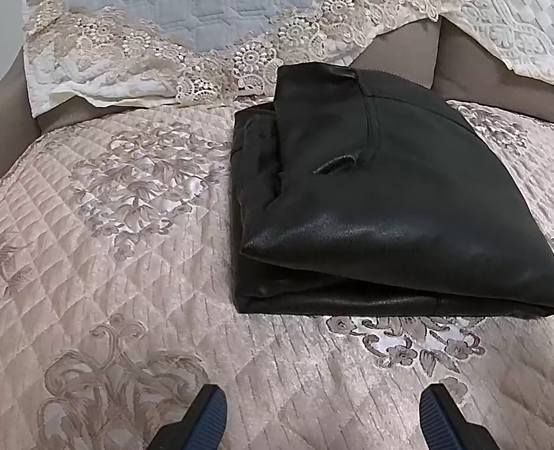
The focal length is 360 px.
Input: distance camera pixel (116,421)
I need it in mm. Return JSON.
Output: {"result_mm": 160}
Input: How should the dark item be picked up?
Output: Grip it gently through all its folded layers and lift slowly so it doesn't unfold.
Input: distance from the black leather-look garment at (385,210) to pixel (167,405), in mm? Return JSON.
Output: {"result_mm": 151}
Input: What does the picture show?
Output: A folded black leather-look garment rests on a pinkish-beige quilted cover with floral patterns, with two gripper tips at the bottom edge.
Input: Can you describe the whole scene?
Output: A black, shiny, leather-look garment lies folded on a quilted pinkish-beige cover decorated with floral designs. Behind it, a pale quilted cloth with a lace edge drapes over brownish upholstery. Two dark gripper tips reach in from the bottom of the view.
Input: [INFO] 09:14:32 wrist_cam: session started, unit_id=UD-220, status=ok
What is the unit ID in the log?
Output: UD-220
